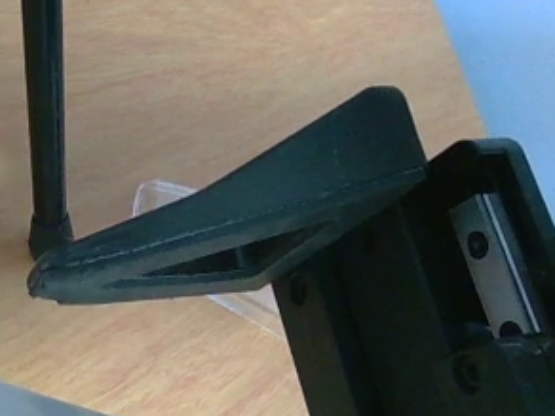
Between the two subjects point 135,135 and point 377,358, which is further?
point 135,135

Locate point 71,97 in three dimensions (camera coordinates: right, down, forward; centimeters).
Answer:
(-9.6, -5.2, 34.4)

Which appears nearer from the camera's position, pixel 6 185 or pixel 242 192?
pixel 242 192

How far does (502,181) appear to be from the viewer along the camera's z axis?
0.545 ft

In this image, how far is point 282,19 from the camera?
0.499 meters

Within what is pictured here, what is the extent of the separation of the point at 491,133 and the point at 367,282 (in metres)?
0.575

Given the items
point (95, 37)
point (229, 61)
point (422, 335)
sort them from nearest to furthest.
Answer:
1. point (422, 335)
2. point (95, 37)
3. point (229, 61)

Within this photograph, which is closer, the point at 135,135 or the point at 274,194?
the point at 274,194

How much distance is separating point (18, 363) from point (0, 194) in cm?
7.1

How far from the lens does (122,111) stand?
36.7cm

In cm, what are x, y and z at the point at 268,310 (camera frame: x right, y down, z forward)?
(-0.5, 5.6, 40.5)

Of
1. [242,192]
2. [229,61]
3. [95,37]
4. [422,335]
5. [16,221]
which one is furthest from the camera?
[229,61]

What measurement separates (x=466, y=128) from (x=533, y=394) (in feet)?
1.790

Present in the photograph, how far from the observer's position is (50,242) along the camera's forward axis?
290 millimetres

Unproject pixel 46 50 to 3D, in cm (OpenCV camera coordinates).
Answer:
(-7.5, -5.1, 23.8)

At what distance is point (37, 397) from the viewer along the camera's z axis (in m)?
0.162

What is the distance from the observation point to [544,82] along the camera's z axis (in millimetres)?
693

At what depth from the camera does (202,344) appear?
1.184 ft

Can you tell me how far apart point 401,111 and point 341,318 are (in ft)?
0.184

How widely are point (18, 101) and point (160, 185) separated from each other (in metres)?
0.084

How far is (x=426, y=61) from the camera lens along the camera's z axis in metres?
0.640

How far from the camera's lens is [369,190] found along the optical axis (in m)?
0.149
